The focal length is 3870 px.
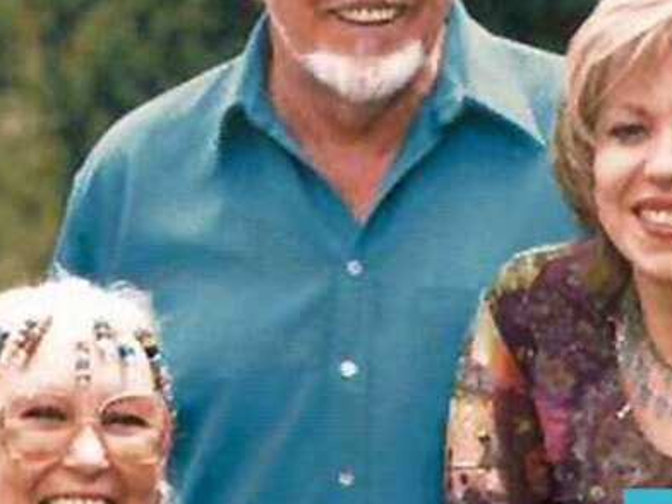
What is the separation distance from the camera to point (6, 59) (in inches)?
349

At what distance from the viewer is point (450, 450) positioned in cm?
395

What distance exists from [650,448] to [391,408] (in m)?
0.46

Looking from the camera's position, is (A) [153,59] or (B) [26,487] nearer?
(B) [26,487]

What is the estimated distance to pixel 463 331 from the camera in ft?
13.8

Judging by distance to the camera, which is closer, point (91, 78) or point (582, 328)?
point (582, 328)

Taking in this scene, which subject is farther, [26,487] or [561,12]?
[561,12]

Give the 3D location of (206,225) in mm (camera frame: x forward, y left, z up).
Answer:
(4307, 144, 30)

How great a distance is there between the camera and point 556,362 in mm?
3882

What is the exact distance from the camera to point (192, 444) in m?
4.28

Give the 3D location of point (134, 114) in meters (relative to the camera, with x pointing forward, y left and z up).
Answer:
(4.48, 0.23, 0.16)

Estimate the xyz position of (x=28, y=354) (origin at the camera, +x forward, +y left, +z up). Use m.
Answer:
(3.89, 0.31, -0.10)

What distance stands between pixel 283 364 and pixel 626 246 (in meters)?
0.57

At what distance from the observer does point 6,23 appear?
8778mm

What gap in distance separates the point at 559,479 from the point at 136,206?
0.72 meters

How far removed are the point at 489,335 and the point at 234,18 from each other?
4.01 meters

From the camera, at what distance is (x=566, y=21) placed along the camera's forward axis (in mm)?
7482

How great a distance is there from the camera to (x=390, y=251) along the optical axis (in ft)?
14.0

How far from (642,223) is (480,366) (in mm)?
252

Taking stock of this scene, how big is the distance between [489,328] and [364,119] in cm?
42

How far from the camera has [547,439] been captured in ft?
12.7
